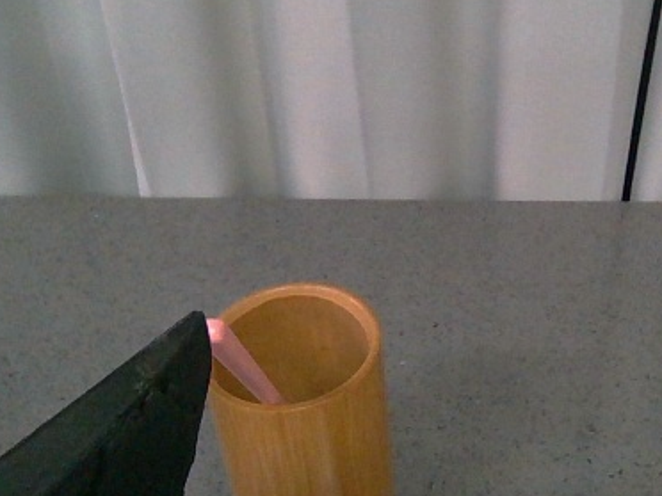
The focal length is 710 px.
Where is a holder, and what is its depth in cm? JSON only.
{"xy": [301, 443], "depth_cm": 28.3}
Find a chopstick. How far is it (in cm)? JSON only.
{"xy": [241, 363], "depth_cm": 23.7}
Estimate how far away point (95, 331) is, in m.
0.500
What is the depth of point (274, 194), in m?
0.689
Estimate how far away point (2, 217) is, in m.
0.630
